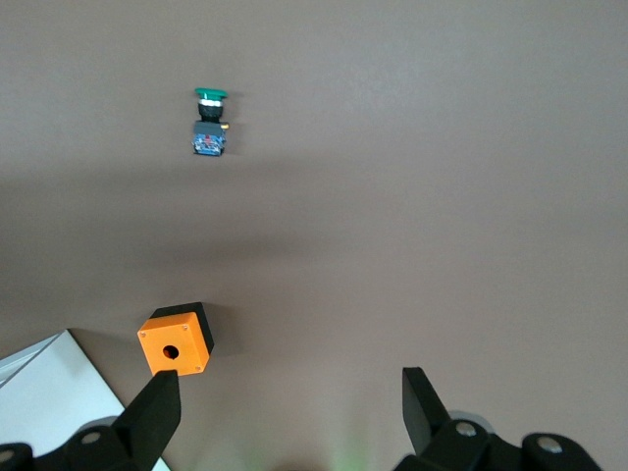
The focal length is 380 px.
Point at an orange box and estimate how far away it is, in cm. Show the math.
Pixel: (175, 338)
Endpoints: (166, 307), (185, 374)
Size in the image = sqrt((185 - 166)**2 + (374 - 307)**2) = 70 px
Real size ~ 10.0 cm
Distance = focal length * real size / size in the image = 380 * 10.0 / 70 = 54.3 cm
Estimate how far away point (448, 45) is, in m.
0.455
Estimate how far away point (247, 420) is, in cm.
62.4
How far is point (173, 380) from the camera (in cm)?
15.7
